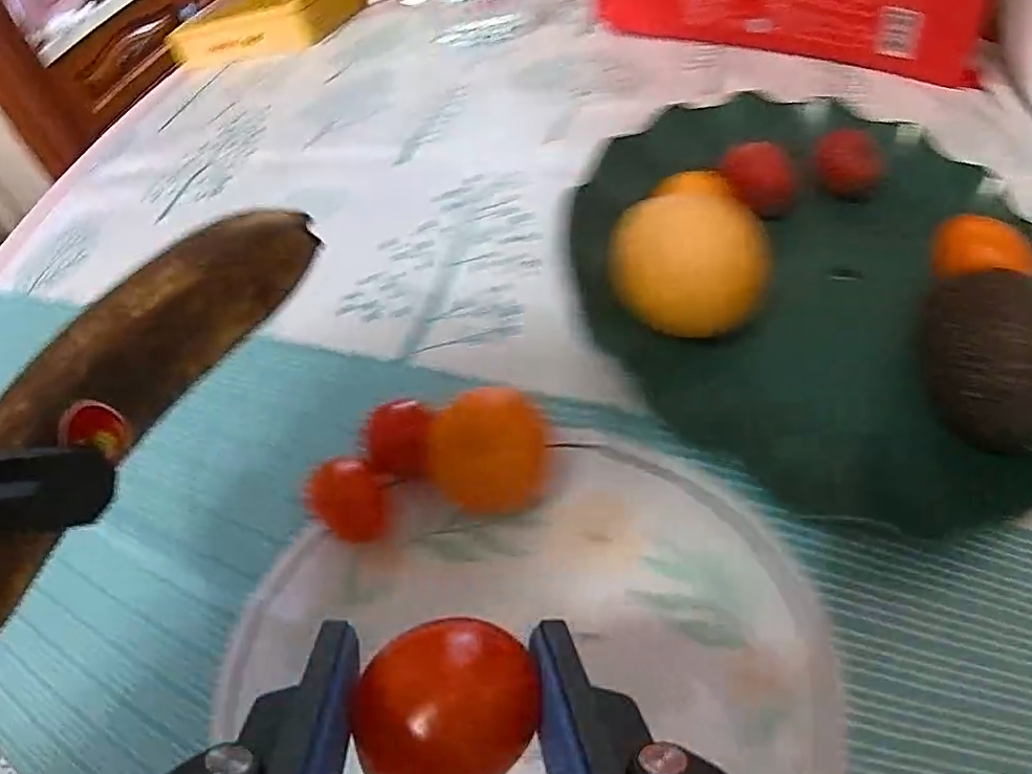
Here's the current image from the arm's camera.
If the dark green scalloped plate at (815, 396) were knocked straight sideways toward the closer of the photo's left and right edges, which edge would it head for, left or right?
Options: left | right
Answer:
right
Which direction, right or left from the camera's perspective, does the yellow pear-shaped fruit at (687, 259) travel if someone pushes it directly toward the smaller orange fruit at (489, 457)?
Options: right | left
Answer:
left
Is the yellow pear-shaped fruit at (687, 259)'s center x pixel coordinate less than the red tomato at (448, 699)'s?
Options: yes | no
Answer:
no
